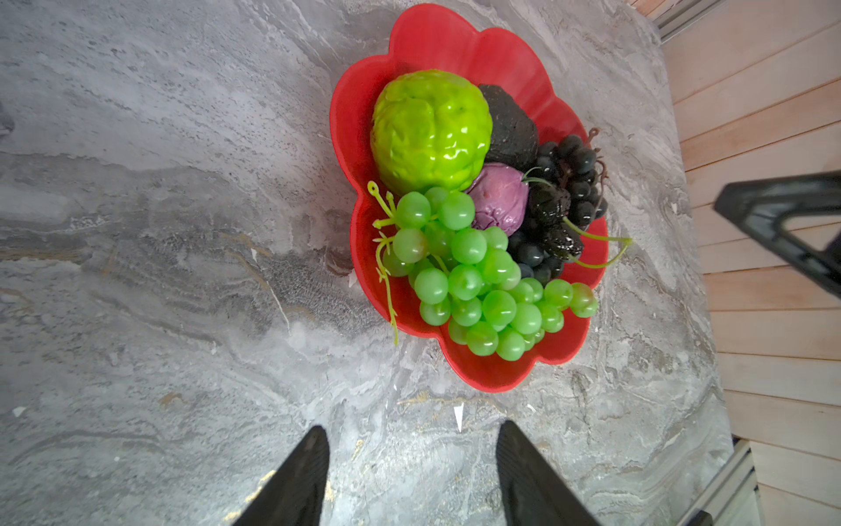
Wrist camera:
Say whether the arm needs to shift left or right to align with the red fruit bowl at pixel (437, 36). Should be right.
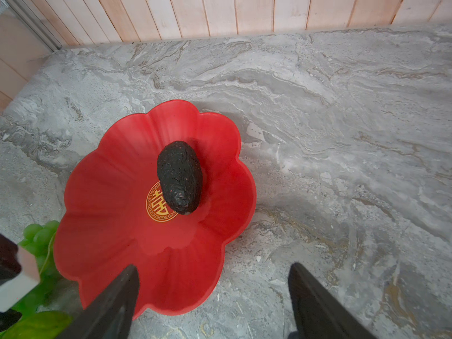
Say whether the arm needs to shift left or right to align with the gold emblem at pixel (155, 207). Should be left.
